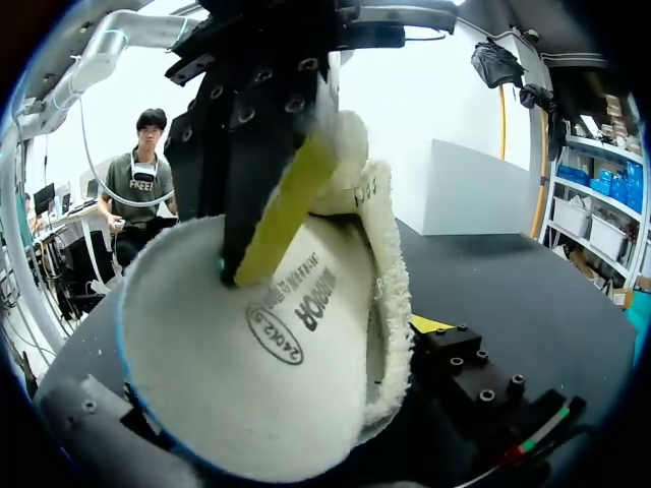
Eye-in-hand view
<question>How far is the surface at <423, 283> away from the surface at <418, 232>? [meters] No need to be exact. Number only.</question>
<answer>0.14</answer>
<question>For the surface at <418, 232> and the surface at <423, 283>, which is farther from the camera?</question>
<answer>surface at <418, 232></answer>
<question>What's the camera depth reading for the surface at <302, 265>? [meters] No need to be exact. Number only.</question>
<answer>0.10</answer>
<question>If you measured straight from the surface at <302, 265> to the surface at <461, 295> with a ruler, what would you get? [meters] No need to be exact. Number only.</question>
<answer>0.15</answer>
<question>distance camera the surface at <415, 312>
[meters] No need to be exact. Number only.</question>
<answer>0.14</answer>
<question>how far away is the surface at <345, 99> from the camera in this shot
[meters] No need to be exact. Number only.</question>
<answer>1.27</answer>
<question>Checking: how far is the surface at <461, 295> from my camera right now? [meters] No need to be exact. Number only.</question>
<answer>0.16</answer>
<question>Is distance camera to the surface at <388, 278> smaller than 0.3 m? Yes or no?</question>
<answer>yes</answer>
